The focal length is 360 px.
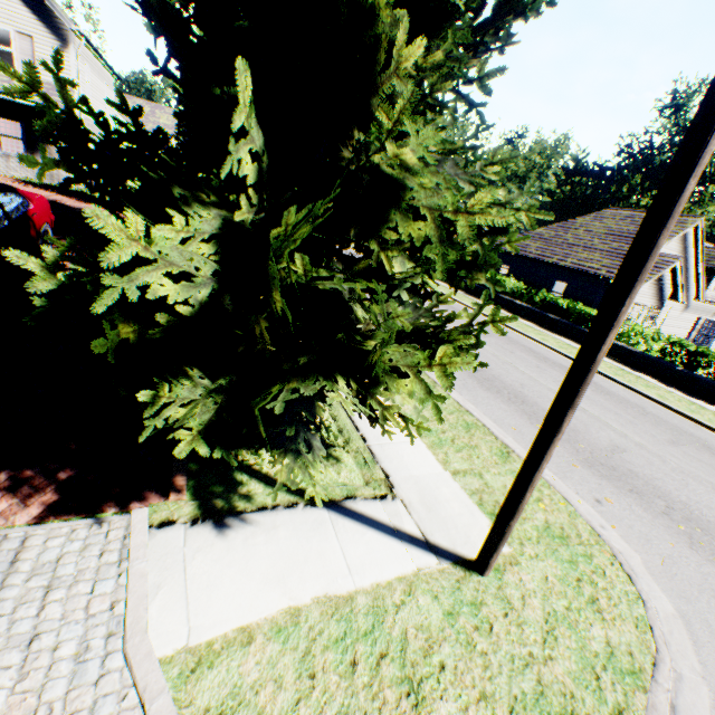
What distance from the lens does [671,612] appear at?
4.61 meters

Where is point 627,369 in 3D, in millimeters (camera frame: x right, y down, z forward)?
(11863, 516, 15719)

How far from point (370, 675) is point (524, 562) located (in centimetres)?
259

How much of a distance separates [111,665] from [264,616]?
4.01 feet

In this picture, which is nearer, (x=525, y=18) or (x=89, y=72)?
(x=525, y=18)

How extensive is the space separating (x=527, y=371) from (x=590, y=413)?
2.66 metres

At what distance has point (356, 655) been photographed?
3.30m

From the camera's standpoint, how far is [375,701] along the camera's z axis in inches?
119

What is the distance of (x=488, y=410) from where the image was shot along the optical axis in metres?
8.98

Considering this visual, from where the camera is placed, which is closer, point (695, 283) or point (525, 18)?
point (525, 18)

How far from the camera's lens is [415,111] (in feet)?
12.3

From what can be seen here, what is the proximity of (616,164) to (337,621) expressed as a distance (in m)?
84.4

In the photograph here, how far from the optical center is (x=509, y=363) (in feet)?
42.4

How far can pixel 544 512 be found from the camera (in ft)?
18.8

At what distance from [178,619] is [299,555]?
4.23 feet

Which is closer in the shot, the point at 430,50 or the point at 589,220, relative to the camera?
the point at 430,50

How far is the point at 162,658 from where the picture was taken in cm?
296

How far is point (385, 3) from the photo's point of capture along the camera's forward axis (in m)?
2.56

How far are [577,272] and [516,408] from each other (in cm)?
1650

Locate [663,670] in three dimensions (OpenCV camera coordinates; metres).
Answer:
(3.25, 3.34, 3.80)

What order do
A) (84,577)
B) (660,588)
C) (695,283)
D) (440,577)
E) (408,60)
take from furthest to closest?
(695,283), (660,588), (440,577), (84,577), (408,60)

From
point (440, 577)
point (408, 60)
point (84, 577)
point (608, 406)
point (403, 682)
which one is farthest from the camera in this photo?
point (608, 406)

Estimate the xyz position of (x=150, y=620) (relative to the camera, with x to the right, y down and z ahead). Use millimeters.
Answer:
(-1849, 2347, 3189)
